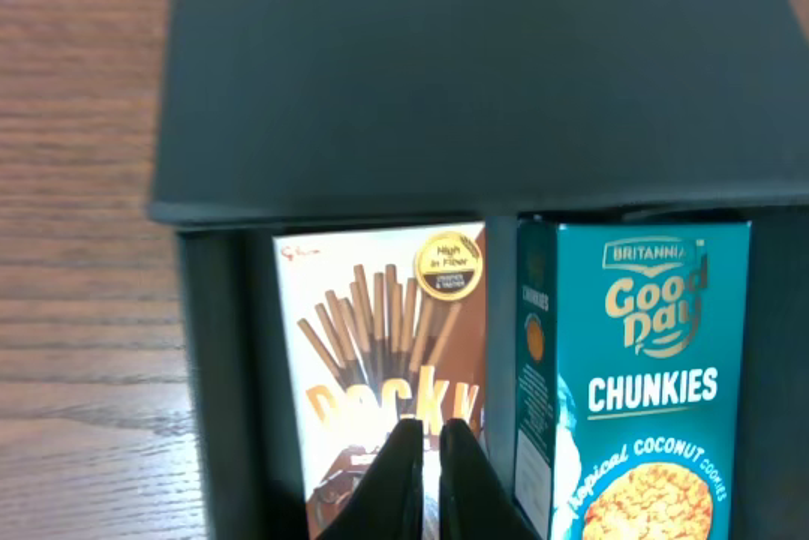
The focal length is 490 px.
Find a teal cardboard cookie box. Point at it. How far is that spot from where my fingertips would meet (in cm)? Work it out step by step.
Where the fingertips would meet: at (423, 443), depth ≈ 9.5 cm
Teal cardboard cookie box: at (629, 309), depth ≈ 17.2 cm
Forward = object depth − fingertip depth = 17.2 − 9.5 = 7.7 cm
Right of the fingertips ≈ 7.2 cm
Down from the fingertips ≈ -2.0 cm
Distance = √(forward² + right² + down²) = √(7.7² + 7.2² + (-2.0)²) = 10.7 cm
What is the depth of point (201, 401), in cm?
11.8
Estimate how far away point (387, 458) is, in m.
0.07
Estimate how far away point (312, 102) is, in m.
0.12
